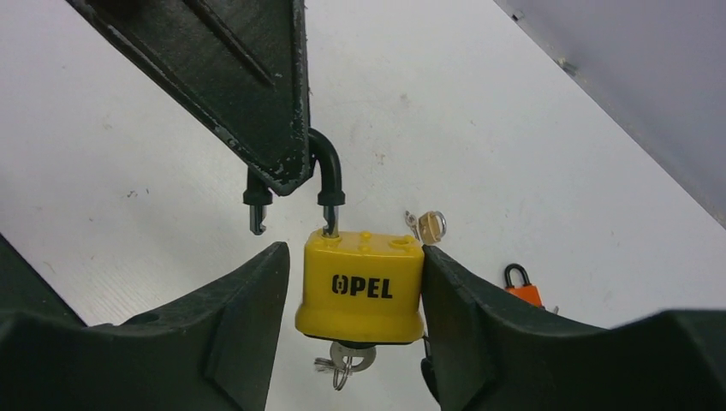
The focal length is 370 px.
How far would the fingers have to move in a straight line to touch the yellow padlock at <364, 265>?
0.8 inches
